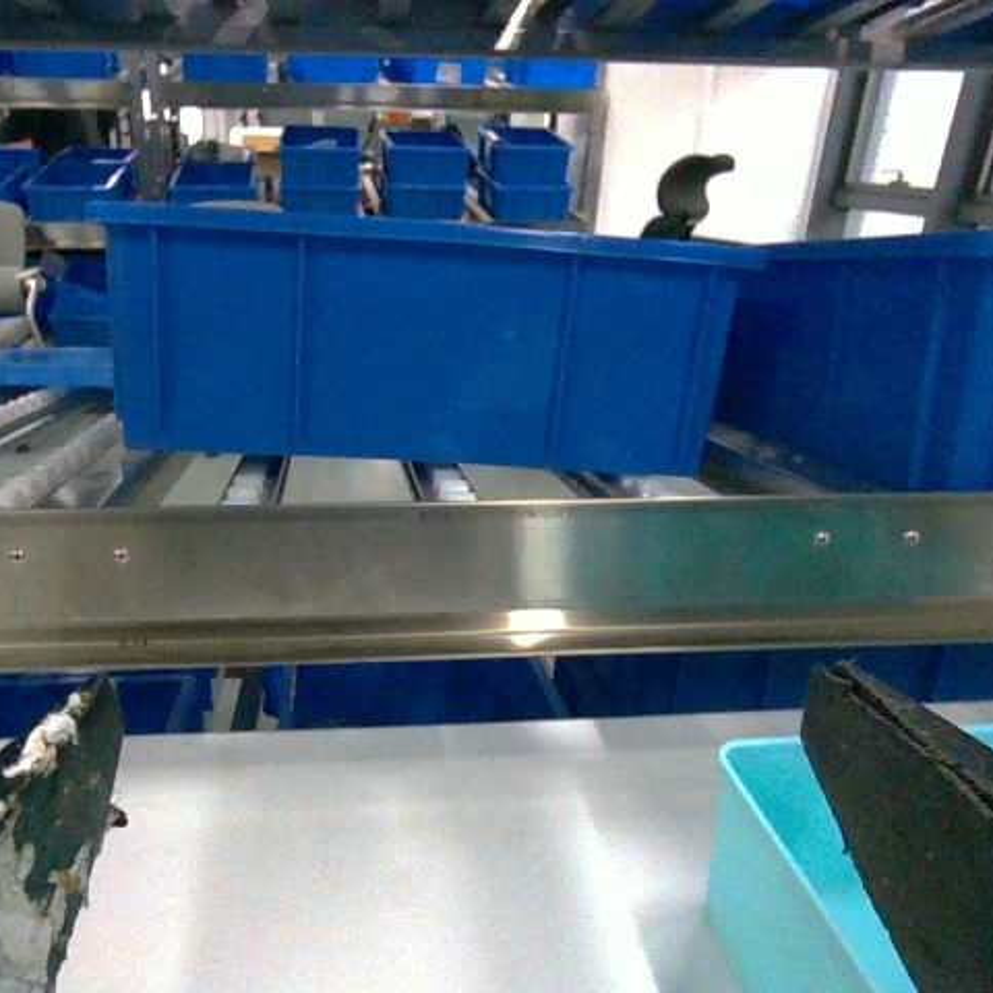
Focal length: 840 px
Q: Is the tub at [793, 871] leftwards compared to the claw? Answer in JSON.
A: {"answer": false}
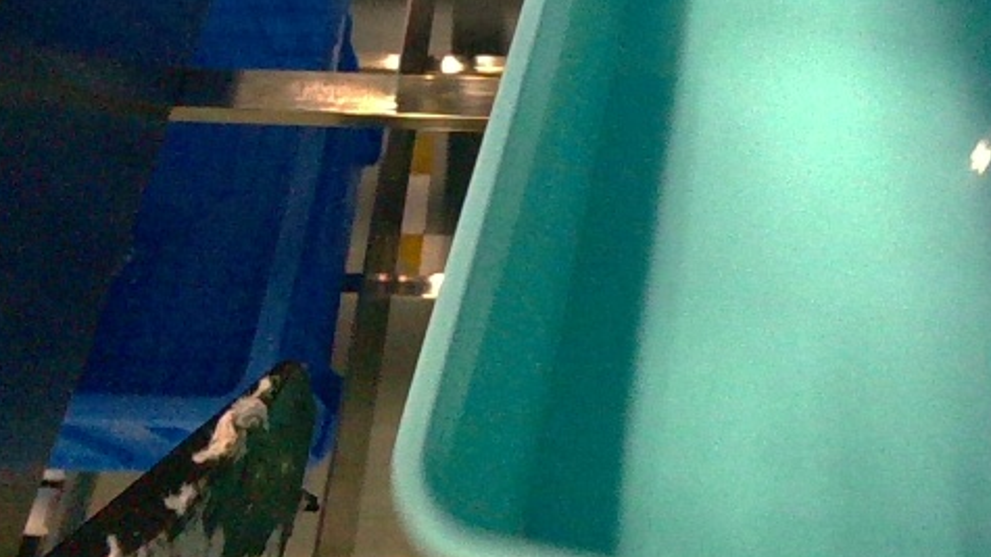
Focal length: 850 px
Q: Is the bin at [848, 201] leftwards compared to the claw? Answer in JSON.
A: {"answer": false}
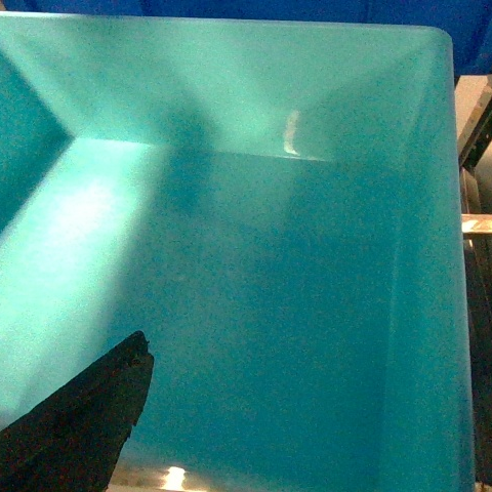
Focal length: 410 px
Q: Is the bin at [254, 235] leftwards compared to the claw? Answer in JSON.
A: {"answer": true}
